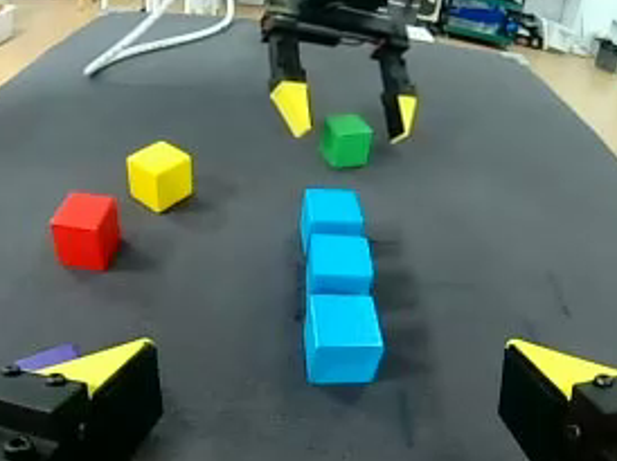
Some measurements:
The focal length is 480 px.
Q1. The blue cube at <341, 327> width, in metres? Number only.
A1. 0.032

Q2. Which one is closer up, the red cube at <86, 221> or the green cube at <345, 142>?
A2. red cube

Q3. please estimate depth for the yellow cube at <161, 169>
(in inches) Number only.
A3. 10.8

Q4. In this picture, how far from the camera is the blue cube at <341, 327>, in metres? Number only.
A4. 0.197

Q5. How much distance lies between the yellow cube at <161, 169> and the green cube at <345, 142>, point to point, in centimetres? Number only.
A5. 14.0

